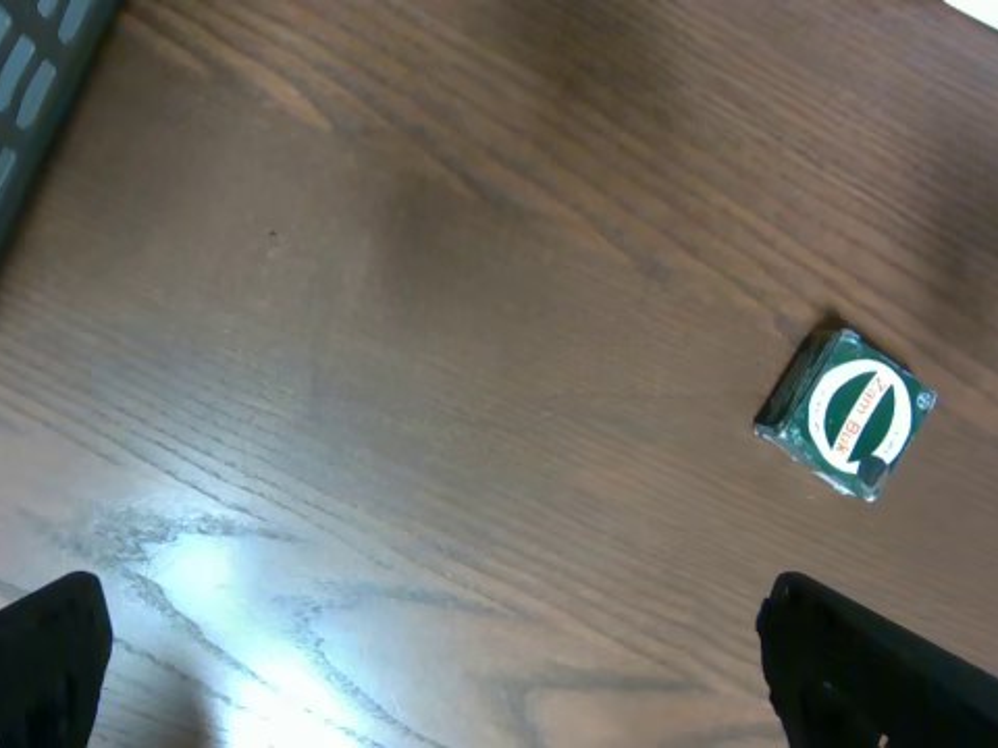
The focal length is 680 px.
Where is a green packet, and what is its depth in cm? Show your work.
Location: (843, 416)
Edge pixels: (788, 370), (904, 451)
Size in pixels = sqrt((904 - 788)^2 + (451 - 370)^2) = 141 px
Actual size: about 6.6 cm
Depth = focal length * actual size / size in pixels = 680 * 6.6 / 141 = 31.8 cm
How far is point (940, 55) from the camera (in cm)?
35.3
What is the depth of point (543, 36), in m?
0.33
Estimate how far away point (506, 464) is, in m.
0.33
